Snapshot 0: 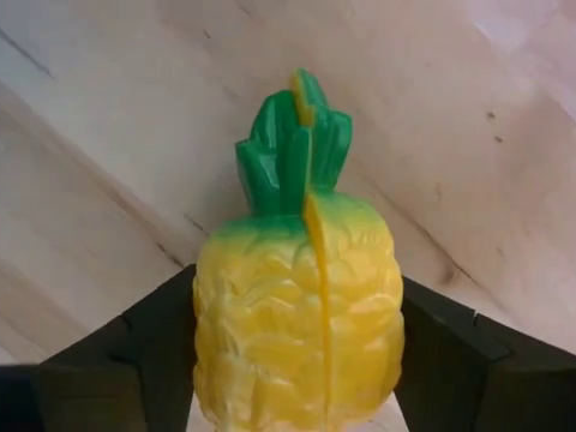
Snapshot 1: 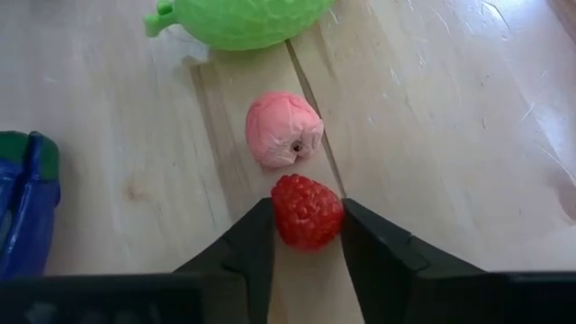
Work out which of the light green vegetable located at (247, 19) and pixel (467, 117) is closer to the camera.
The light green vegetable located at (247, 19).
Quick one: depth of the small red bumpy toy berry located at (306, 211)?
96 mm.
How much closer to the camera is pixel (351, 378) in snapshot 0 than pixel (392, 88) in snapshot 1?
51 mm.
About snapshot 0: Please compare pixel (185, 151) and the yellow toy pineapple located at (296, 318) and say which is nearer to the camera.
The yellow toy pineapple located at (296, 318).
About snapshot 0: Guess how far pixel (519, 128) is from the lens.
108 mm.
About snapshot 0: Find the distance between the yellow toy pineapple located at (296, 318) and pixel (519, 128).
81 mm.
